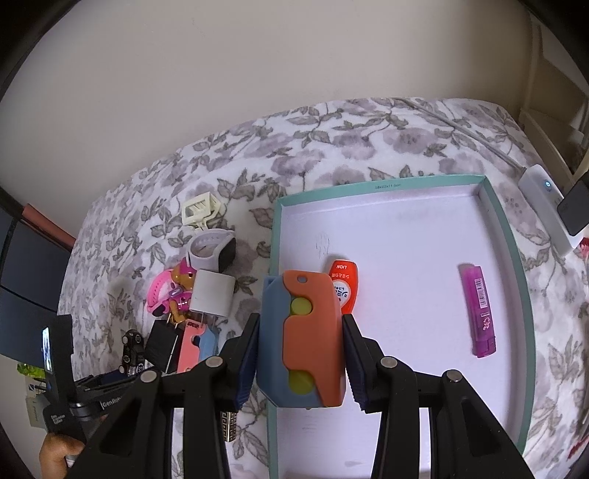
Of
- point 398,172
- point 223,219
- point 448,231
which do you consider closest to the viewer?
point 448,231

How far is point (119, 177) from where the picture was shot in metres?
0.503

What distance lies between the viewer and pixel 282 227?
23.2cm

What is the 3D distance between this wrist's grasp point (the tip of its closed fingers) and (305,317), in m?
0.027

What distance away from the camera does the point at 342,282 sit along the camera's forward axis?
0.182 meters

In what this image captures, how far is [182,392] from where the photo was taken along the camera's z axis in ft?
0.208

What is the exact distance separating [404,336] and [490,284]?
10.2cm

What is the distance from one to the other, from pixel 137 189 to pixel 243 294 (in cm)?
43.5

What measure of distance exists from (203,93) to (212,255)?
34.1 centimetres

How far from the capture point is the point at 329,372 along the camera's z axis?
0.293 ft

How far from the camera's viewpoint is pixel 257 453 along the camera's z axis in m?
0.161

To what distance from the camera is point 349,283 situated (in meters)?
0.181

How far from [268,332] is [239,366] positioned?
0.087ft

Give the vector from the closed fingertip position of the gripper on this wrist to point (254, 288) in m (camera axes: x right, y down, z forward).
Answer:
(-0.047, -0.007, 0.102)

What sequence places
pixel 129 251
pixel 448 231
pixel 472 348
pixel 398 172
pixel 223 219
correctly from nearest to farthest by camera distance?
pixel 472 348
pixel 448 231
pixel 398 172
pixel 223 219
pixel 129 251

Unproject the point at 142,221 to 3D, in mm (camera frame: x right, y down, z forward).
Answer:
(-304, -75, 361)

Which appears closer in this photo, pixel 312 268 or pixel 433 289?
pixel 433 289

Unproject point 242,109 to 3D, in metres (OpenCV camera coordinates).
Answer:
(-0.107, -0.287, 0.355)

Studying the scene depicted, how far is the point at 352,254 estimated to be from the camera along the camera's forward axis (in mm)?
210

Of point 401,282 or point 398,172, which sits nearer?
point 401,282

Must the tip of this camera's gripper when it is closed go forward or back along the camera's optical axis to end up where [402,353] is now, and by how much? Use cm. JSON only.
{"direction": "forward", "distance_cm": 3.4}

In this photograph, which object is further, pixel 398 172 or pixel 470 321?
pixel 398 172

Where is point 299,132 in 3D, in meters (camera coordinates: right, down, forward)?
(0.002, -0.194, 0.307)

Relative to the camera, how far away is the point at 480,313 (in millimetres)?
142

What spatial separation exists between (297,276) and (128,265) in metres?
0.367

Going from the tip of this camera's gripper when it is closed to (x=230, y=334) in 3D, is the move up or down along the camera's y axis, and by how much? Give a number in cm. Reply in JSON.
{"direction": "down", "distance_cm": 4.0}

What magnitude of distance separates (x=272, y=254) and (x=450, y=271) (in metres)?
0.166
